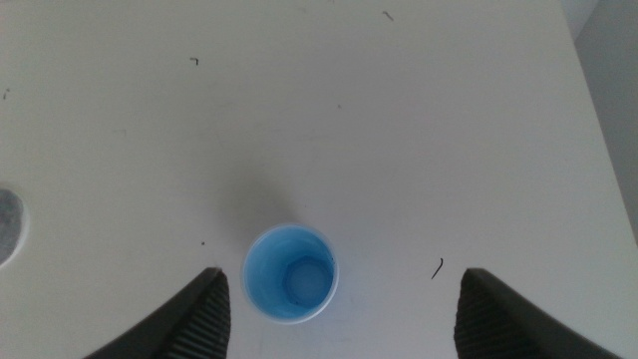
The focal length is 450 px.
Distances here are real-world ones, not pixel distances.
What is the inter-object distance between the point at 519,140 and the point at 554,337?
36.1 centimetres

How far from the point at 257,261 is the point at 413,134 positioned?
0.19 meters

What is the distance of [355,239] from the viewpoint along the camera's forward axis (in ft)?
1.32

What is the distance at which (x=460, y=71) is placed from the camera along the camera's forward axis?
440 millimetres

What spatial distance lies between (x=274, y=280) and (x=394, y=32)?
0.28 meters

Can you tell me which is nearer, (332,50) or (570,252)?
(570,252)

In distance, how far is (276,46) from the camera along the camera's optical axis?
0.48 meters

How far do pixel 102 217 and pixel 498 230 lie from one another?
1.213 ft

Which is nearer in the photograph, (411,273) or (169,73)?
(411,273)

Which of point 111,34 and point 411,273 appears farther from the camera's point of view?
point 111,34

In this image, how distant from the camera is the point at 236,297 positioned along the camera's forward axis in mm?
404

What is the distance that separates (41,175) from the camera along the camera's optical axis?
0.45 metres

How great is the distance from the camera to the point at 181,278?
416 mm

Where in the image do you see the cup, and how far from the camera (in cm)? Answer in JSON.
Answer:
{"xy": [290, 274], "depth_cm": 39.1}

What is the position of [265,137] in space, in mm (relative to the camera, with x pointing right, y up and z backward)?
(-54, 41, -450)

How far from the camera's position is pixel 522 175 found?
0.40 m

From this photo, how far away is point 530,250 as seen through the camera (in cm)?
37.7

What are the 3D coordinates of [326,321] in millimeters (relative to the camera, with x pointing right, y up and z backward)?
(6, -122, -385)
